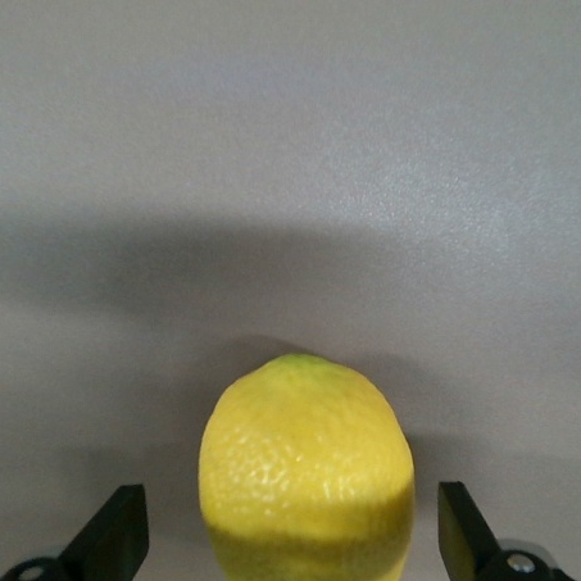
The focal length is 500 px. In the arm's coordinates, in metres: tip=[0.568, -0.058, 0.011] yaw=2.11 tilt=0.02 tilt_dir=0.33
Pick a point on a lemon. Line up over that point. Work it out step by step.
Lemon: at (304, 477)
Going straight down, the gripper lands at: (293, 490)
Error right in the image ~ 0.005 m
Error up in the image ~ 0.025 m
Image right, in the arm's axes = (cos(yaw), sin(yaw)) = (cos(2.11), sin(2.11)) = (-0.513, 0.858)
Image up, in the arm's axes = (-sin(yaw), cos(yaw)) = (-0.858, -0.513)
Move = error right * image right + error up * image up = 0.005 * (-0.513, 0.858) + 0.025 * (-0.858, -0.513) = (-0.024, -0.009) m
Goal = tip + move = (0.568, -0.058) + (-0.024, -0.009) = (0.544, -0.067) m
Length of the move = sqrt((-0.024)**2 + (-0.009)**2) = 0.026 m
Lined up before the move (within 0.02 m)? 0.026 >= 0.02, so no
